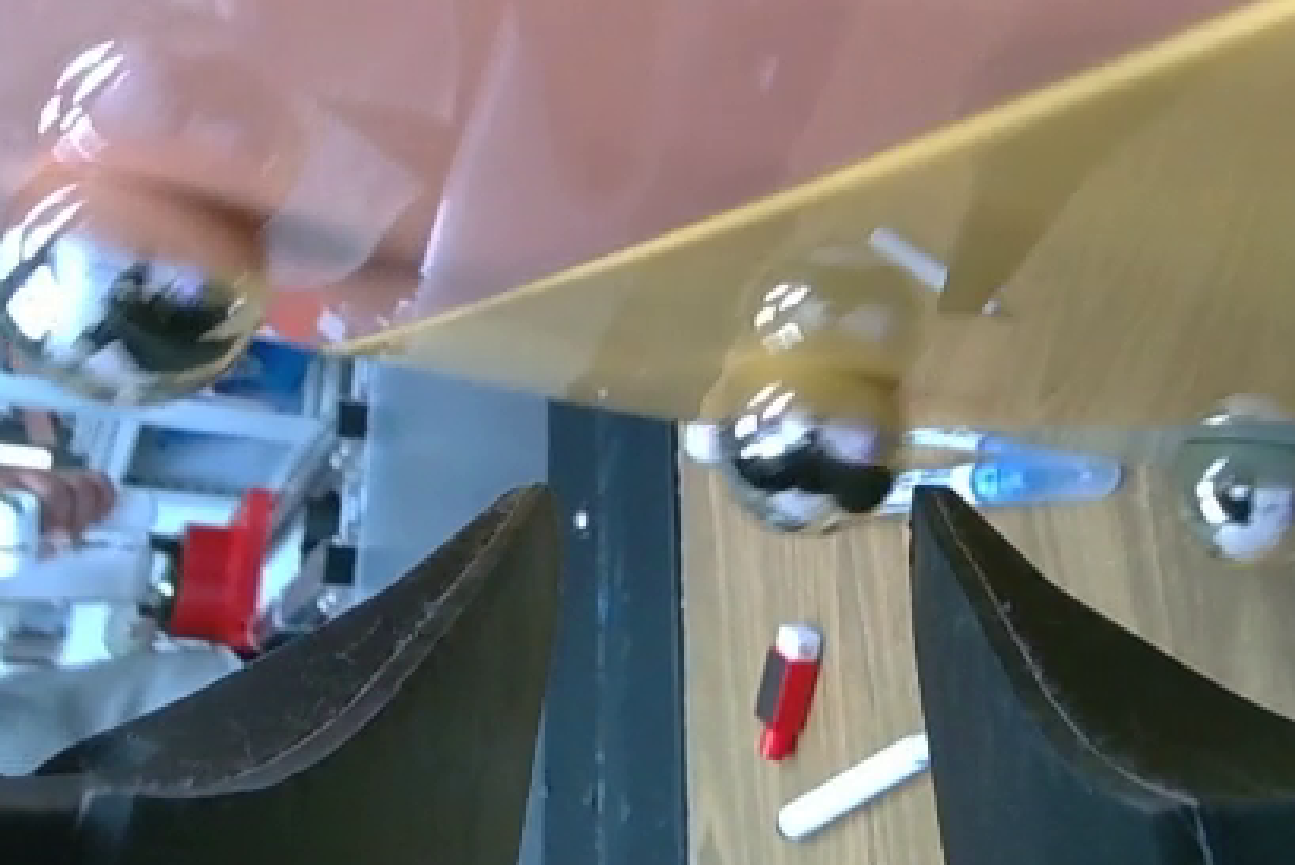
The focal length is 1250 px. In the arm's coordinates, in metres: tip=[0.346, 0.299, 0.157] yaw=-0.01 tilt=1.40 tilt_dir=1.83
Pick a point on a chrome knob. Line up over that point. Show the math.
Chrome knob: at (805, 448)
Spot straight below the gripper: (784, 521)
Offset right in the picture ≈ 0.011 m
Offset up in the picture ≈ 0.005 m
Picture right, in the arm's axes = (cos(yaw), sin(yaw)) = (cos(-0.01), sin(-0.01)) = (1.000, -0.010)
Picture up, in the arm's axes = (-sin(yaw), cos(yaw)) = (0.010, 1.000)
Move = offset right × picture right + offset up × picture up = 0.011 × (1.000, -0.010) + 0.005 × (0.010, 1.000) = (0.011, 0.005) m
Target = tip + move = (0.346, 0.299) + (0.011, 0.005) = (0.357, 0.304) m
Length of the move = √(0.011² + 0.005²) = 0.012 m
Lined up to begin with (within 0.02 m)? 0.012 < 0.02, so yes
